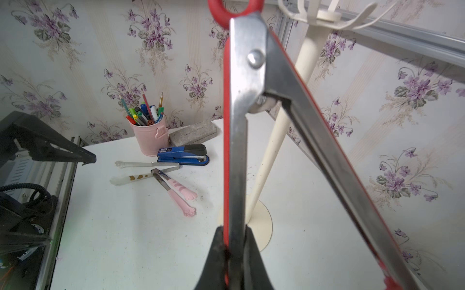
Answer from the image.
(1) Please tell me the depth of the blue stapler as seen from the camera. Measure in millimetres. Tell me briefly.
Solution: 497 mm from the camera.
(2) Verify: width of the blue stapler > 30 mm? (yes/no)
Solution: Yes.
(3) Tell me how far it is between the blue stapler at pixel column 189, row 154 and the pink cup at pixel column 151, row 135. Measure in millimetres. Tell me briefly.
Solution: Estimated: 120 mm.
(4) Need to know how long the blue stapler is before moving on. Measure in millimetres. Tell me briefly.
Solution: 147 mm, roughly.
